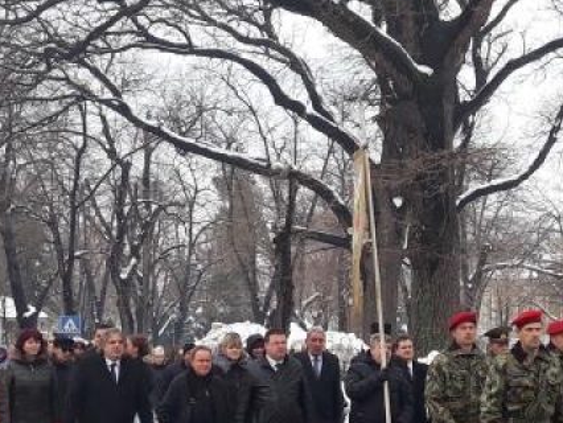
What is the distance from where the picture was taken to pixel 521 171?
88.4 feet

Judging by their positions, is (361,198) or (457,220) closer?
(361,198)

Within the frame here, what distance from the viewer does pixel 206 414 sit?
37.1 feet

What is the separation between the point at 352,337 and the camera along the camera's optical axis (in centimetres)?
4012

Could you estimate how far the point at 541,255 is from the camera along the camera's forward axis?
205 feet

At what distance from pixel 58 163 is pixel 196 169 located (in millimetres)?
10638

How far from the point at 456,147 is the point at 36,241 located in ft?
103

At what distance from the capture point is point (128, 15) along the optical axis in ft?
71.2

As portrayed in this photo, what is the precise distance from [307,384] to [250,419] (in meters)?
0.64

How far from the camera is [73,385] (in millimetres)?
10922

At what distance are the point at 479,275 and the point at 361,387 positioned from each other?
35853 millimetres

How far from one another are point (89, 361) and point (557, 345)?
432 centimetres

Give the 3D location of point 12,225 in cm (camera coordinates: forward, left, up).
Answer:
(4287, 942, -51)

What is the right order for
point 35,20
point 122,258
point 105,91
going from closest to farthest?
point 35,20 < point 105,91 < point 122,258

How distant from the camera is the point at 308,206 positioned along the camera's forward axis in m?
52.5

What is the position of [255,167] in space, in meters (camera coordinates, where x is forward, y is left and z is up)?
(24.44, 0.52, 0.90)

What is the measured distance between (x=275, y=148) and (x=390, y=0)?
993 inches

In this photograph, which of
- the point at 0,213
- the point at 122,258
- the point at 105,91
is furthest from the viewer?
the point at 122,258

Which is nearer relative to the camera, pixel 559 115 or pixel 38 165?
pixel 559 115

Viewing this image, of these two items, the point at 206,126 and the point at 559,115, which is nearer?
the point at 559,115

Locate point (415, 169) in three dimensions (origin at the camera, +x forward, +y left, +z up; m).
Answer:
(20.08, -2.26, 0.70)

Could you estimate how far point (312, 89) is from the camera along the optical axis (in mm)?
25778

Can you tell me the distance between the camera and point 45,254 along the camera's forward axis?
66234 millimetres
